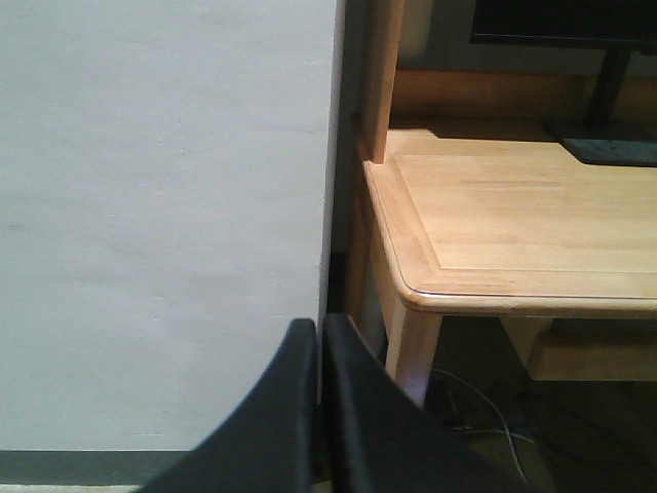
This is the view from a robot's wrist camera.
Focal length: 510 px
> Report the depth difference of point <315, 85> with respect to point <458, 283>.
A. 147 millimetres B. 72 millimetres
A
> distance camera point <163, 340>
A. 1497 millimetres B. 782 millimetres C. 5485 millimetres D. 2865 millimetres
B
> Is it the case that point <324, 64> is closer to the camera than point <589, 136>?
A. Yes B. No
A
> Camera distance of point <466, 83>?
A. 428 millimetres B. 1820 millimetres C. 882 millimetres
C
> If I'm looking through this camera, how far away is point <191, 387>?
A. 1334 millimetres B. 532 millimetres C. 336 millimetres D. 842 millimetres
D
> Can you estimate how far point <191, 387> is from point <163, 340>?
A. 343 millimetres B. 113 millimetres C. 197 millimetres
B
